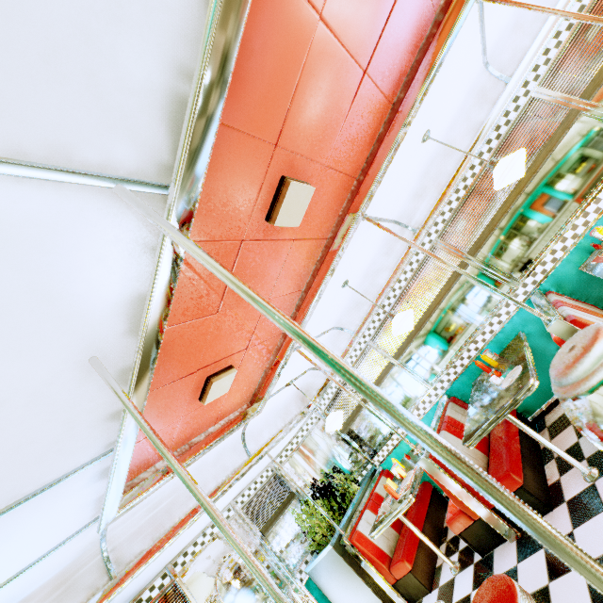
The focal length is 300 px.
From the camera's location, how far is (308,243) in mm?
3002

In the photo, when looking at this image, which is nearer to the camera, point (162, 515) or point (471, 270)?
point (162, 515)

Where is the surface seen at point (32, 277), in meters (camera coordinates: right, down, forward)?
(-1.04, -0.09, 1.17)

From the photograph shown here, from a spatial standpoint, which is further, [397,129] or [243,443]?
[243,443]

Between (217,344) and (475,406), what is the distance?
10.3ft

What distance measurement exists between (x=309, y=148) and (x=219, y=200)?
32.1 inches

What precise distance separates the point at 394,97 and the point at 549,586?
423cm

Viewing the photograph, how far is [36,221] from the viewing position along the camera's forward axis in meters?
1.07

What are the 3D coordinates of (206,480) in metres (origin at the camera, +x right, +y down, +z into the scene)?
(-1.28, 2.41, 4.06)

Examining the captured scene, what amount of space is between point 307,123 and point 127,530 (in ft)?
14.0

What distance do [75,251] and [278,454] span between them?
5899mm

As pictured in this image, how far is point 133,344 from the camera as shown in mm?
1786

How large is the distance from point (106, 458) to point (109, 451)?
0.10 metres

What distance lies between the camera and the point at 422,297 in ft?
15.4

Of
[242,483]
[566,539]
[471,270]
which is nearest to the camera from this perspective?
[566,539]

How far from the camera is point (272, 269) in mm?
2756

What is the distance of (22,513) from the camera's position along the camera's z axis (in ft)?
6.20

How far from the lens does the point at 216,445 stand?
3748mm

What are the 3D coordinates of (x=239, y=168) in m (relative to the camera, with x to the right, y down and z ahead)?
(-0.37, -0.79, 1.79)

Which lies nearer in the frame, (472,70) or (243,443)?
(472,70)

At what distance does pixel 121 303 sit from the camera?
5.09 feet

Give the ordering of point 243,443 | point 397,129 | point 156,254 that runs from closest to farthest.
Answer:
point 156,254, point 397,129, point 243,443

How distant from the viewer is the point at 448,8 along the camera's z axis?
2.38 metres
